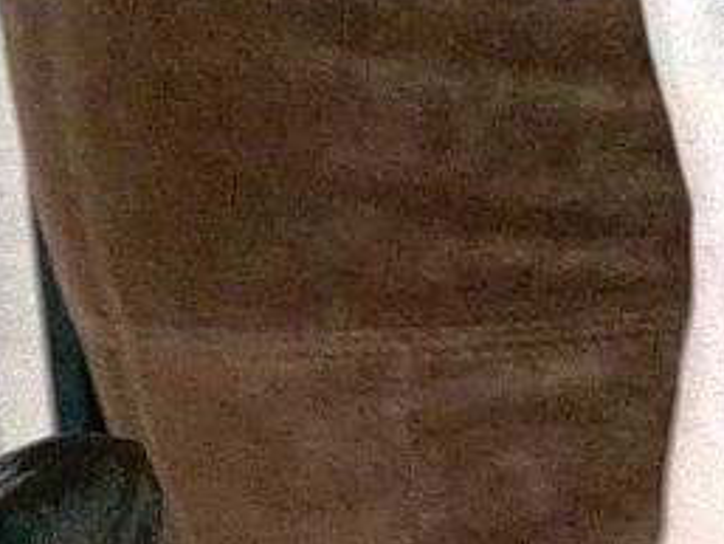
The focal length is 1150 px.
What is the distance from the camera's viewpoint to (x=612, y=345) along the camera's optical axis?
39.1 cm

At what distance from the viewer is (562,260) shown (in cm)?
38.3

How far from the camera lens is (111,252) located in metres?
0.44

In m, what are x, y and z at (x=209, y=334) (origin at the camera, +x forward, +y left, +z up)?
(0.429, 0.055, -0.024)

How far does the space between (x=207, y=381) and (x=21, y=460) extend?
0.34m

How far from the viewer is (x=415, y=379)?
405 millimetres

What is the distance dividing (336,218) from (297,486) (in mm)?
102

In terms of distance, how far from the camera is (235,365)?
427 mm

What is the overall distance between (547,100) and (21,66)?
19.7 cm

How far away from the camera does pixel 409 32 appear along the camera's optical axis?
1.188 feet

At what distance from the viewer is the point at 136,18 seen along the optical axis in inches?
15.46

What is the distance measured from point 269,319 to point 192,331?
0.03 metres

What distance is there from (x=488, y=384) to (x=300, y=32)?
135mm

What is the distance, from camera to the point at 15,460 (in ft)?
0.30

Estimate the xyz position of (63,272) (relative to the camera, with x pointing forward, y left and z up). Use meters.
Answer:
(0.465, 0.117, -0.001)

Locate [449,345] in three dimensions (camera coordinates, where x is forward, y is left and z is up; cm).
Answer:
(40.1, -3.2, -2.7)

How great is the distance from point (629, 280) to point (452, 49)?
9.7 cm

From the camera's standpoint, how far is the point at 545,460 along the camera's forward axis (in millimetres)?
396
